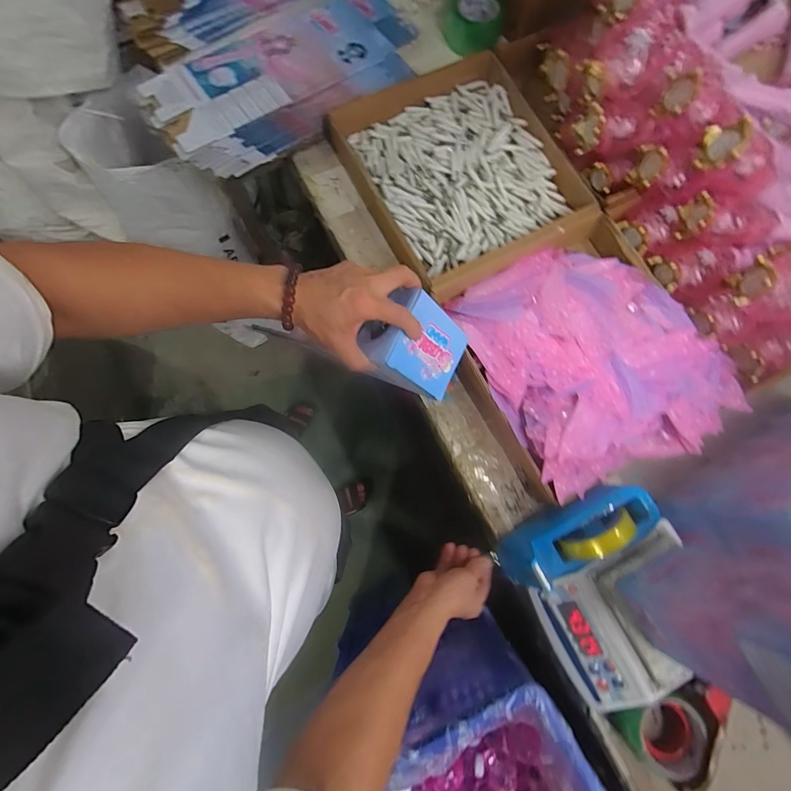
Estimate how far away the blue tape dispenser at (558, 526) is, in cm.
50.8
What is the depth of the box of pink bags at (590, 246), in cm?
58.3
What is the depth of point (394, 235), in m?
0.645
